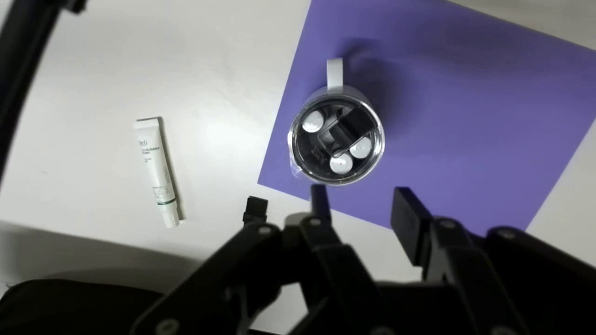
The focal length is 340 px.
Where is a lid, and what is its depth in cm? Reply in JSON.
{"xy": [338, 137], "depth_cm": 30.7}
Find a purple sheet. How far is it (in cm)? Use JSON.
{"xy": [465, 116], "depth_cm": 38.1}
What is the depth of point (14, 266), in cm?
53.0
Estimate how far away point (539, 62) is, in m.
0.36
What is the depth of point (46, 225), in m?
0.50
